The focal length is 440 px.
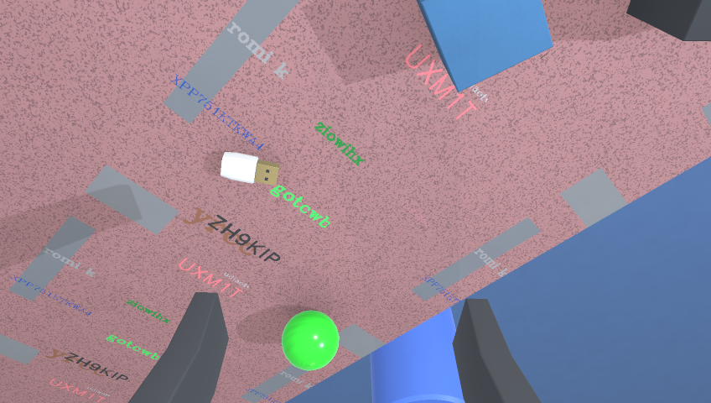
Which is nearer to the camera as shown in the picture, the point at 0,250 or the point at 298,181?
the point at 298,181

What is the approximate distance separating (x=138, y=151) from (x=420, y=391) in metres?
0.277

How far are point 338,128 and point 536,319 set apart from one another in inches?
62.53

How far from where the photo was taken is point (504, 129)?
0.232 meters

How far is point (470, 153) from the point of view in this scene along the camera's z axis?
0.240 meters

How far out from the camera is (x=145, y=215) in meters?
0.262

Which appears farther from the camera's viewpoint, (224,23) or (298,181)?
(298,181)

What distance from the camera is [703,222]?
4.361 ft

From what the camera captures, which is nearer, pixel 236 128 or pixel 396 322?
pixel 236 128

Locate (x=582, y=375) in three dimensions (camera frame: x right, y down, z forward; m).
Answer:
(0.943, 0.724, 1.818)

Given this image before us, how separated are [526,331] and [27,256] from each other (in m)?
1.660

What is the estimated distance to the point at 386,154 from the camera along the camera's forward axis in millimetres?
240

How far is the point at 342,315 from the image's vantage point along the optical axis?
1.051 ft

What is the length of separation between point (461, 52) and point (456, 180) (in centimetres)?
9.6

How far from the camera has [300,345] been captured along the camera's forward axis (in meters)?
0.286

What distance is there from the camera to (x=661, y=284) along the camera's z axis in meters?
1.490

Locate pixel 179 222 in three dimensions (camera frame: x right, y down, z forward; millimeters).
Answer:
(-107, 13, 266)

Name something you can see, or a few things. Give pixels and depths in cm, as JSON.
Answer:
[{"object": "cube", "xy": [485, 35], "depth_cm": 16.4}, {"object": "USB stick", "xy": [248, 169], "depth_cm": 23.2}, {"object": "ball", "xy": [310, 340], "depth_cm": 28.6}]
